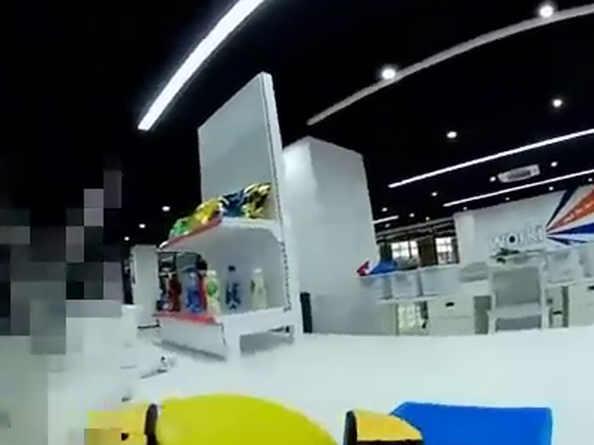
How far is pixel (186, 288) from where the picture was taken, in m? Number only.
1.4
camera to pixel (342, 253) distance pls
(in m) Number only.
3.1
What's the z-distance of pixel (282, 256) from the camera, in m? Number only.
1.4
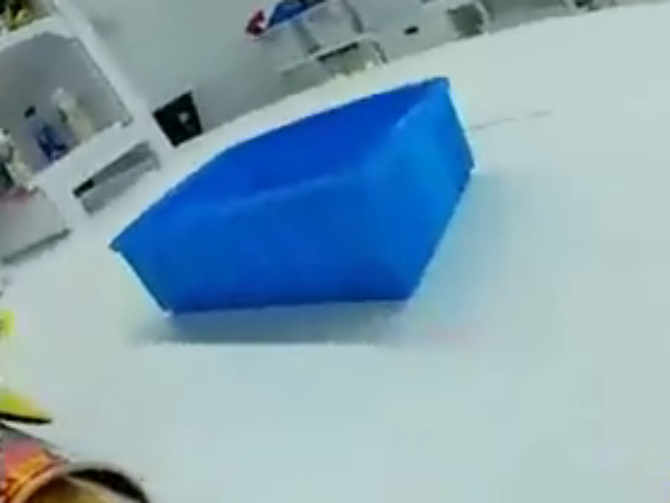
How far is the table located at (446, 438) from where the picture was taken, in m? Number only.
0.2
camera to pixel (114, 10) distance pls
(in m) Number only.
2.6
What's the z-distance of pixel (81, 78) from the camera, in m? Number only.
1.2
